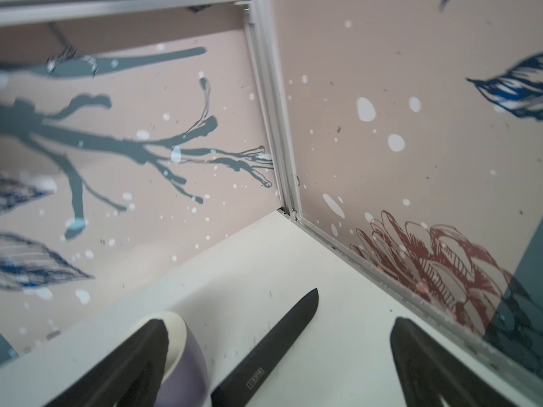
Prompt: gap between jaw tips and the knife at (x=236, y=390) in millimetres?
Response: 247 mm

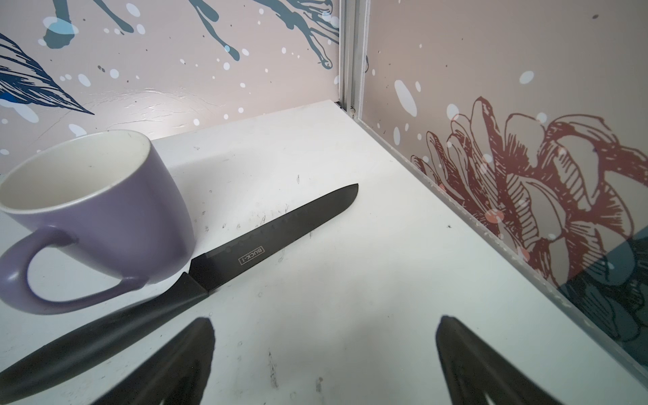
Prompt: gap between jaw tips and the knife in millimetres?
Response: 196 mm

